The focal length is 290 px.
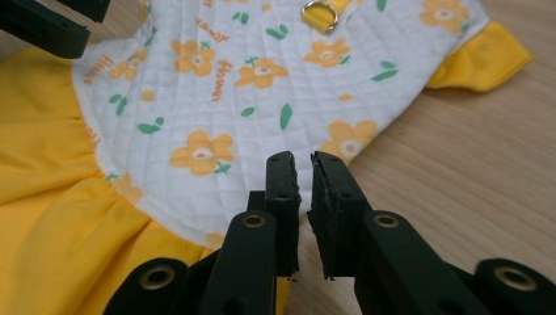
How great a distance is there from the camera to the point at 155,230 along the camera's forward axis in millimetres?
101

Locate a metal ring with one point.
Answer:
(320,12)

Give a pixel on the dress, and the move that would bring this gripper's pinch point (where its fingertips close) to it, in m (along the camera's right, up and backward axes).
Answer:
(217, 99), offset (-0.043, 0.039, -0.049)

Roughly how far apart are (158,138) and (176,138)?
10mm

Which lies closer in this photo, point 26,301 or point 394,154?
point 26,301

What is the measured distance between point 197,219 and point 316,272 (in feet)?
0.184

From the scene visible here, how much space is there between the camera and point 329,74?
16.8 centimetres

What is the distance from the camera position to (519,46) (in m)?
0.163

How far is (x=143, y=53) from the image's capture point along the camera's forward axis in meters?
0.180

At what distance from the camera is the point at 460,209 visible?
127mm

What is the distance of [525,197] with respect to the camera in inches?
5.00

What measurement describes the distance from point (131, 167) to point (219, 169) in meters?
0.046

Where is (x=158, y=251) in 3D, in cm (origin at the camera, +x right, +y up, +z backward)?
(-4.0, -3.2, -9.6)

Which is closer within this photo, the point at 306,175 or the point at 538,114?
the point at 306,175

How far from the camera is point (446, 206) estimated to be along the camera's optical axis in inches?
5.05

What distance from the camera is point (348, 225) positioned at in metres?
0.074

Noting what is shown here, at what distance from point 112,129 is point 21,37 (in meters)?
0.070

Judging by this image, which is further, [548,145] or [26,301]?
[548,145]

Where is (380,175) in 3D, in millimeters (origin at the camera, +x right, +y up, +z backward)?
(51, -9, -139)
